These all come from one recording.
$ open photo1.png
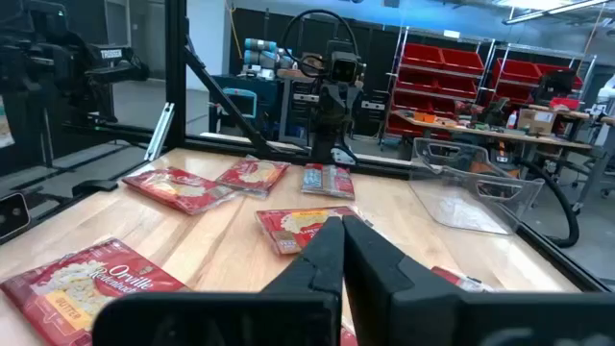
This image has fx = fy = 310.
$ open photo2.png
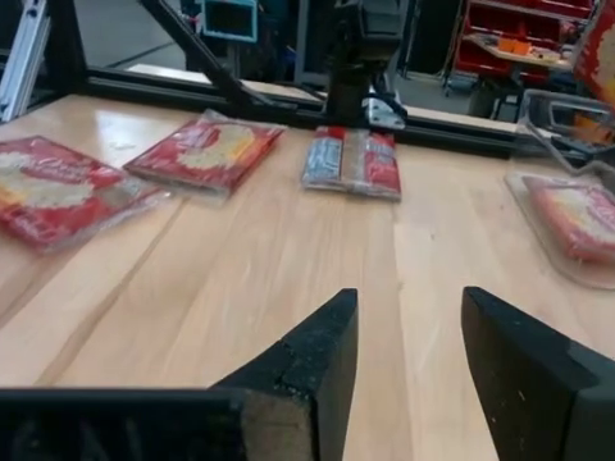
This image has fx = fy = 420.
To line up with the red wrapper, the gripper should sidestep left.
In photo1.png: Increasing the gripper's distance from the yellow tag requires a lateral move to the right.
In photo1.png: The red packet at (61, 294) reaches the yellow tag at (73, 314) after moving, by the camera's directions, 3 cm to the right, 1 cm down and 2 cm back.
